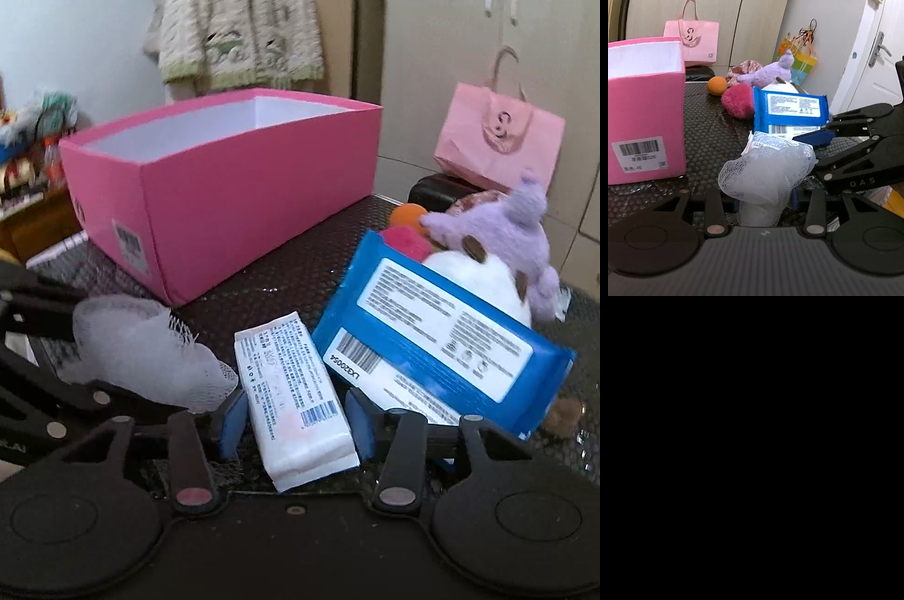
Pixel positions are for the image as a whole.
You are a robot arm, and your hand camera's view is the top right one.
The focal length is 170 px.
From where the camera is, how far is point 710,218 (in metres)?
0.072

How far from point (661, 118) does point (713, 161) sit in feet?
0.306

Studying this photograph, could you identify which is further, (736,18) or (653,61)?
(736,18)

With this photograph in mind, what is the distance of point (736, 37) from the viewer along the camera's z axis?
94.1cm

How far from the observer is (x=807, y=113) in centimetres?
25.0

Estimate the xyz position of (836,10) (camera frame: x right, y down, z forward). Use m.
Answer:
(0.420, -0.730, 0.597)

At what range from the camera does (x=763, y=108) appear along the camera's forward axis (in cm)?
22.6

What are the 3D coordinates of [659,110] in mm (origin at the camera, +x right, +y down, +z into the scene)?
(-72, -26, 109)

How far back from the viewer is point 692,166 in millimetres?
184

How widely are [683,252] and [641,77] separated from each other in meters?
0.105

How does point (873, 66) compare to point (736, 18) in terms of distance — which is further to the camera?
point (736, 18)

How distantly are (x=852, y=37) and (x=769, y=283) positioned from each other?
0.899 m

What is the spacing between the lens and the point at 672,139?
0.131 metres

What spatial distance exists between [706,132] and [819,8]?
3.340ft

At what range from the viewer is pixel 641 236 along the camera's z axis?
1.89 inches

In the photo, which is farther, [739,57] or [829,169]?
[739,57]

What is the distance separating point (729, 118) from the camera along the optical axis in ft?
0.904

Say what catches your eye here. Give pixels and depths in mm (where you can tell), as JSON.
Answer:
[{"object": "orange ball", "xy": [717, 85], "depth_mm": 310}, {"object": "open pink box", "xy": [630, 109], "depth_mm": 96}, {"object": "white mesh bath puff", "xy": [769, 168]}, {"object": "red pom", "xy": [737, 102], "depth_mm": 261}]
